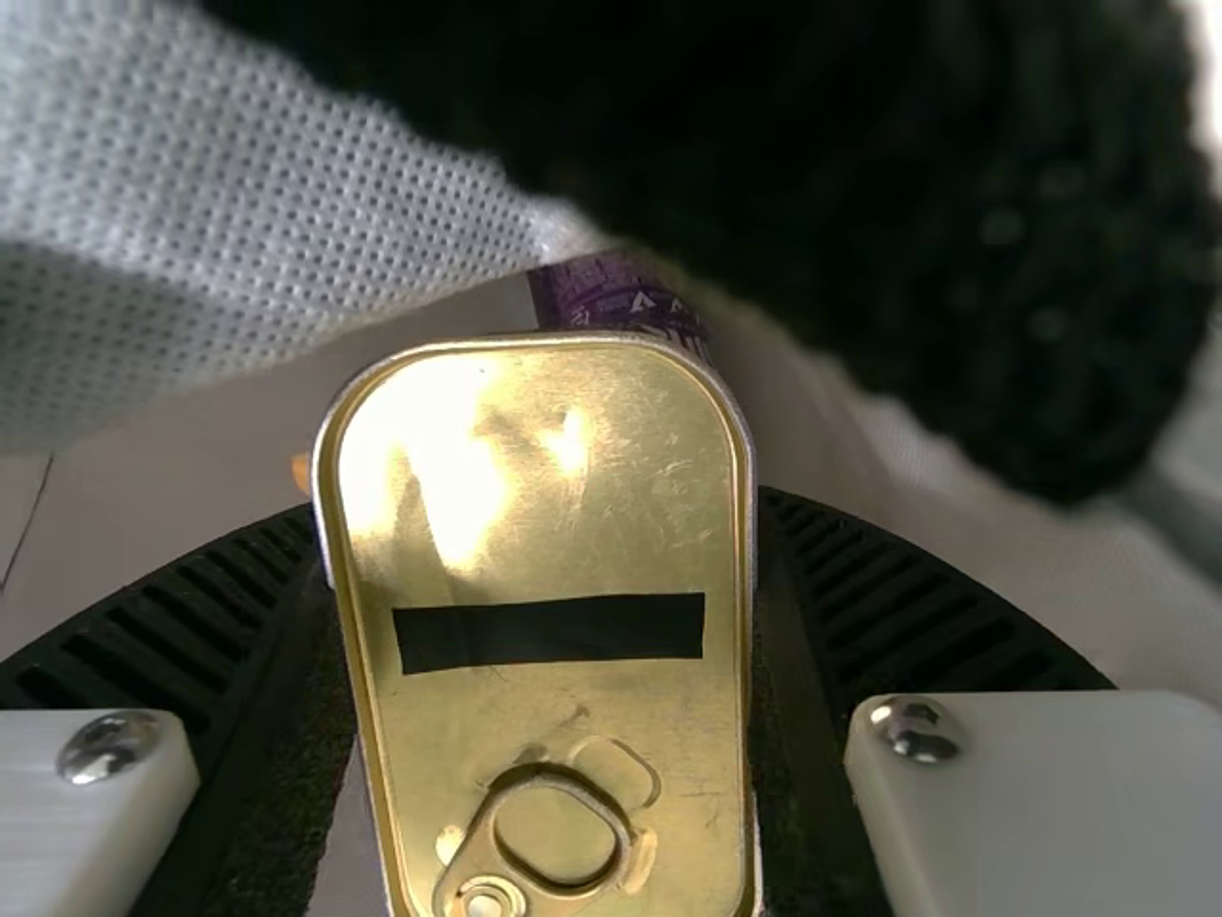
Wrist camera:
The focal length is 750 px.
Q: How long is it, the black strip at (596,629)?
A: ~4.0 centimeters.
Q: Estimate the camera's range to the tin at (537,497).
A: ~9.4 centimeters.
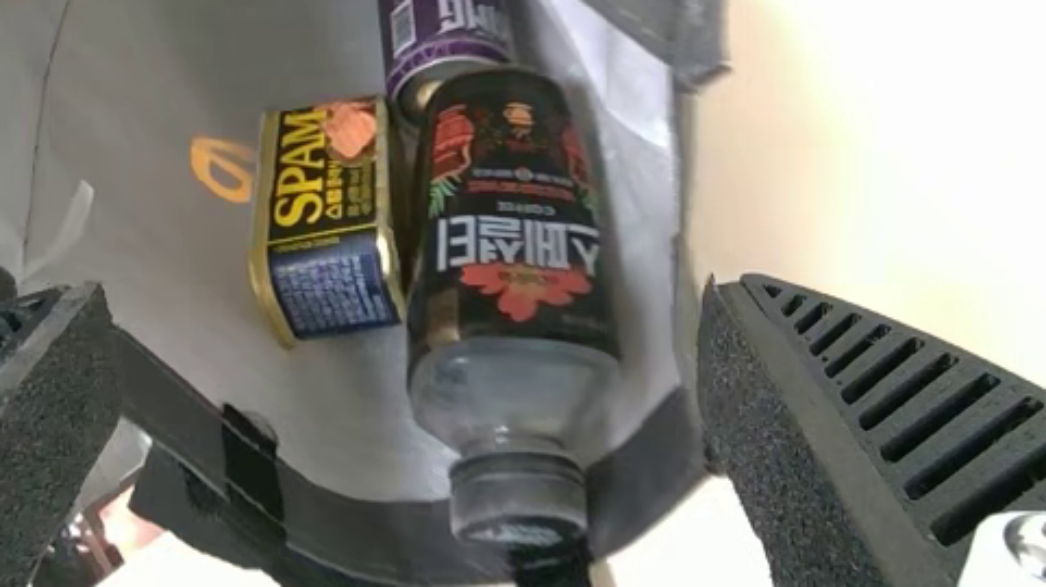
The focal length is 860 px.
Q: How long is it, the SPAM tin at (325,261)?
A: ~9.2 centimeters.
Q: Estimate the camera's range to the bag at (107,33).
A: ~41.1 centimeters.
